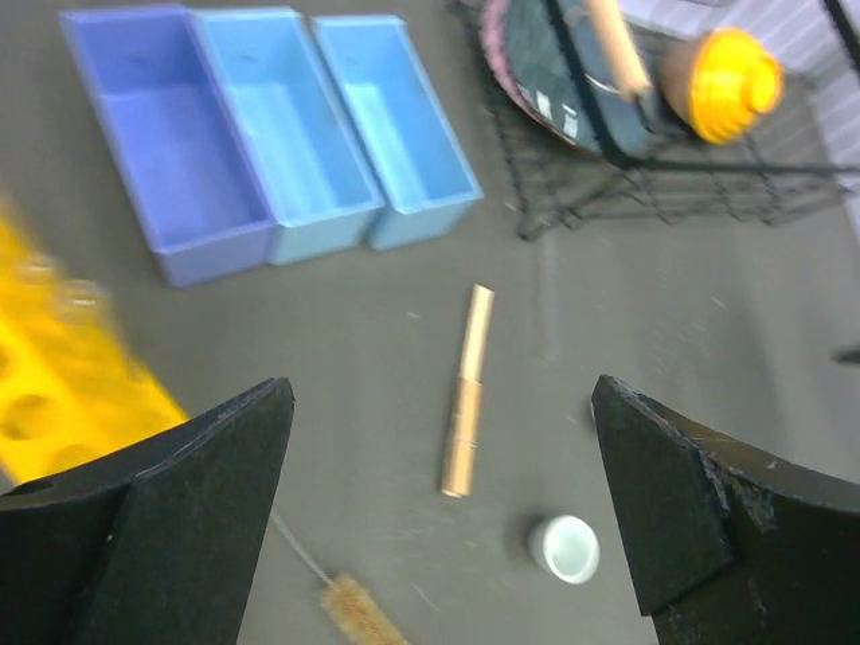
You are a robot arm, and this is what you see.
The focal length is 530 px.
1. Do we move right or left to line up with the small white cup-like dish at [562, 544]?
right
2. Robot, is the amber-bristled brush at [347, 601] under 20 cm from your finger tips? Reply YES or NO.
NO
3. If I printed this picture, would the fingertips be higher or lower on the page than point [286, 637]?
higher
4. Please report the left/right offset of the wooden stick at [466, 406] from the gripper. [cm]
2.1 to the right
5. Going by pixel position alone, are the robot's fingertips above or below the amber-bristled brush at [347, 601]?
above
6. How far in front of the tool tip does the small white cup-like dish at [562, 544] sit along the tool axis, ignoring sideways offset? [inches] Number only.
1.9
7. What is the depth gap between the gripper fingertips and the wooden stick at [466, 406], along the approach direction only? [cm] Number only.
13.6
